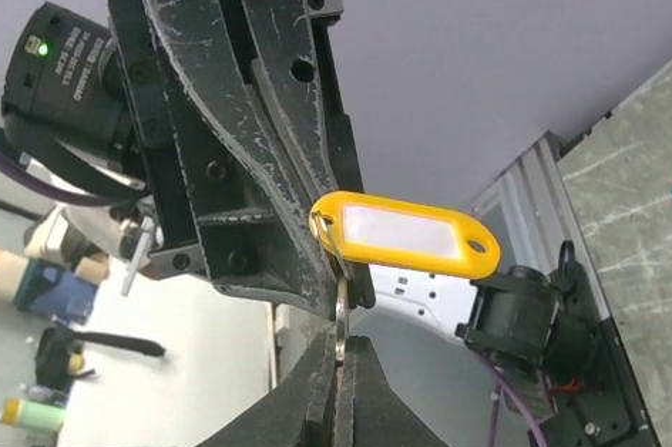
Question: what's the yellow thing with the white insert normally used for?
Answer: labelling keys

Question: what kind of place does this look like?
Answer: a robotics lab or workshop

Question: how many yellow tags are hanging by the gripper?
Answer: one

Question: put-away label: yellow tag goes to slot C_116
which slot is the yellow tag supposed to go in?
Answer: it should go in slot C_116.

Question: I want to know how far the key at pixel x=406, y=234 is from the camera.
Answer: 15.1 cm.

Question: Measure the key at pixel x=406, y=234 for me, longest side.
Answer: 4.9 cm.

